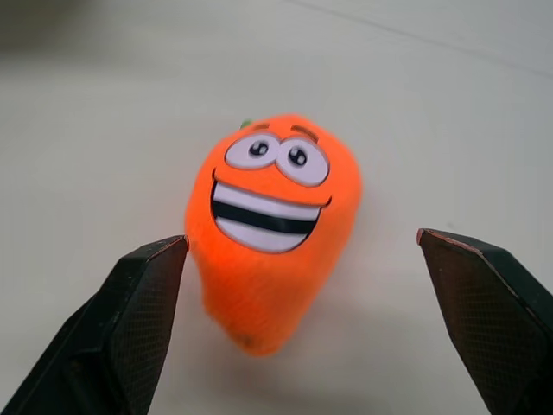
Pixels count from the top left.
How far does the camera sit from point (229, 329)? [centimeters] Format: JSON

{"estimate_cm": 11.3}

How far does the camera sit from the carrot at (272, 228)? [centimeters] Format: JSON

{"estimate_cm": 12.2}

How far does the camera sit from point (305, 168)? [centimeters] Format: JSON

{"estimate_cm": 13.7}

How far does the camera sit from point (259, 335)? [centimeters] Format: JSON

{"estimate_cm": 11.2}

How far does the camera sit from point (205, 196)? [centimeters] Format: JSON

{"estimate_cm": 12.8}

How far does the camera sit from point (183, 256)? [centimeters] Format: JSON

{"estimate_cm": 9.8}

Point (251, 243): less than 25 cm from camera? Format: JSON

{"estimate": true}

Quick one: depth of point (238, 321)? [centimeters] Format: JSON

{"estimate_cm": 11.3}

